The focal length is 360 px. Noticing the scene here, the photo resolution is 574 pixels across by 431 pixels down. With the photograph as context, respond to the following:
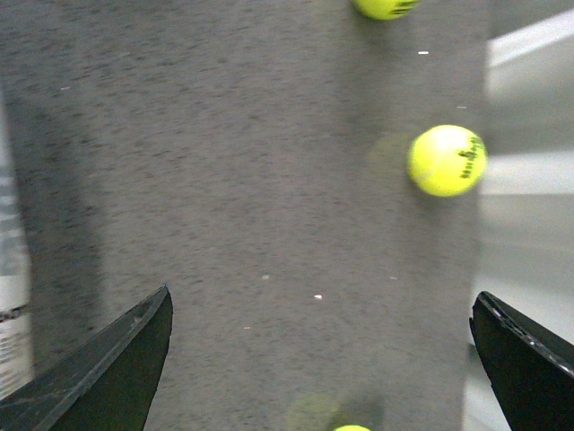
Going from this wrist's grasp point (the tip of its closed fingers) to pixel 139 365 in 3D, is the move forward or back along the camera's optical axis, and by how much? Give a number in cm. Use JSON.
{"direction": "back", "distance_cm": 1.9}

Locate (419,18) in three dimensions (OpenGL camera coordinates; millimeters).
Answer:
(139, 212, -373)

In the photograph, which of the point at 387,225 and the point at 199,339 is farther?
the point at 387,225

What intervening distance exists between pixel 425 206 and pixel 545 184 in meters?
0.123

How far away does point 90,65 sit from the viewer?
0.232m

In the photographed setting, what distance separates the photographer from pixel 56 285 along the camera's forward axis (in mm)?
231

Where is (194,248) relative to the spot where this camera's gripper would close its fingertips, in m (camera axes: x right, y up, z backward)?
(-0.079, 0.001, -0.172)

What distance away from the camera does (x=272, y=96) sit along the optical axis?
29.7cm

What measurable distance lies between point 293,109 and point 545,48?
0.934 ft

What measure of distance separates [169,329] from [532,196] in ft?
1.358

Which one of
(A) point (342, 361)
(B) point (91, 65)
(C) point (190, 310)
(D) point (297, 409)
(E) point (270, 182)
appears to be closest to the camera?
(B) point (91, 65)

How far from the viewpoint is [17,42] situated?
0.703 feet

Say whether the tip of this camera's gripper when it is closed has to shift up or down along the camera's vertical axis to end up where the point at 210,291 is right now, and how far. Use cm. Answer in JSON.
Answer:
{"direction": "down", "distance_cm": 3.4}

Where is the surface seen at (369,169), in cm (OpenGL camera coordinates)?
(8.0, 5.0, -35.1)

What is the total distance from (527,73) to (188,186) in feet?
1.284

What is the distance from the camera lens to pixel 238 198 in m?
0.287

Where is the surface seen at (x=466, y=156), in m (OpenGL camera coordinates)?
(0.163, 0.058, -0.323)

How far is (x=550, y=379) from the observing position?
74 mm

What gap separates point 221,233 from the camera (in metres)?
0.282

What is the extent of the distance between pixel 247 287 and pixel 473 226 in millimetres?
302

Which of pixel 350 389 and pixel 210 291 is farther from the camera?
pixel 350 389

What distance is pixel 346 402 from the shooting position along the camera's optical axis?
35.4cm

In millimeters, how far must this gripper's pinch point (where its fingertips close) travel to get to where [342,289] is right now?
252

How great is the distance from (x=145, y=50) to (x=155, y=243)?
13.6cm

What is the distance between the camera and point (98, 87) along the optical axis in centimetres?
23.5

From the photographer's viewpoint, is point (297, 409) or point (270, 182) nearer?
point (270, 182)

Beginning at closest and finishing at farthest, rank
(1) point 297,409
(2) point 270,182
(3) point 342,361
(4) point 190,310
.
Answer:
1. (4) point 190,310
2. (2) point 270,182
3. (1) point 297,409
4. (3) point 342,361
